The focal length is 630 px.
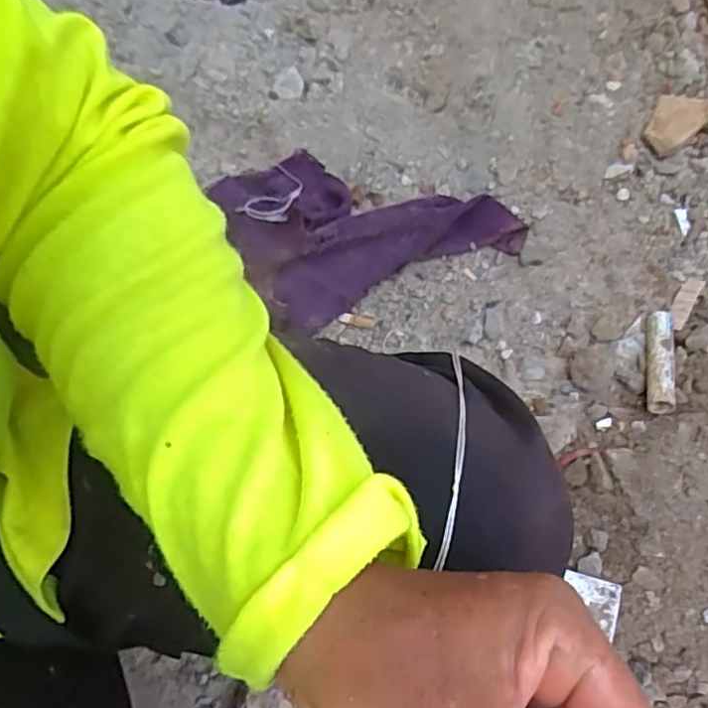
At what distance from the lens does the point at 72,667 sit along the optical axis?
1.104 ft

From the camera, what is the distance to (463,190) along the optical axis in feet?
2.29

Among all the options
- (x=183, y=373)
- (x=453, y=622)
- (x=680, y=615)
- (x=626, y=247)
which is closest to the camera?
(x=453, y=622)

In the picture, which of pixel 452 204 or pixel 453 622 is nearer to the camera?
pixel 453 622

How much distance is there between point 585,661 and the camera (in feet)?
0.54

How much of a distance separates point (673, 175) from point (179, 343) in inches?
24.52

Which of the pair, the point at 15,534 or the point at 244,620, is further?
the point at 15,534

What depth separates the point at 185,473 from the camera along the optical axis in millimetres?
204

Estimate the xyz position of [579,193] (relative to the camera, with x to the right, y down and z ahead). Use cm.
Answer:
(24.7, -17.0, 68.0)

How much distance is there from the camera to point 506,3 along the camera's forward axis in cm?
75.7

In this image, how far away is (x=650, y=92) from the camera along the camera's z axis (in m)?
0.70

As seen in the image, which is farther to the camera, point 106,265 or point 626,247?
point 626,247

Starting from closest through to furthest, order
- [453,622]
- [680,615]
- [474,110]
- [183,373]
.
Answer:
[453,622] → [183,373] → [680,615] → [474,110]

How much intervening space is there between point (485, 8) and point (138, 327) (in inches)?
26.97

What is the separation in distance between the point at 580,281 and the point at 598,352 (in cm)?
10.3

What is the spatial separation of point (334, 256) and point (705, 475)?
41.5 cm

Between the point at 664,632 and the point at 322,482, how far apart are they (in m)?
0.46

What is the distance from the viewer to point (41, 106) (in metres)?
0.23

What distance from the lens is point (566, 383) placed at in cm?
60.0

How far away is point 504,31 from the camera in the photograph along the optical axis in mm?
746

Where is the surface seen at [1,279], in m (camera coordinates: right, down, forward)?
(-0.124, -0.023, 0.263)

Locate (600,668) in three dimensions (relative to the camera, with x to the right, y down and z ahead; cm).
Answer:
(7.2, 9.2, 16.2)

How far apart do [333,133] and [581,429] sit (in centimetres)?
41.2
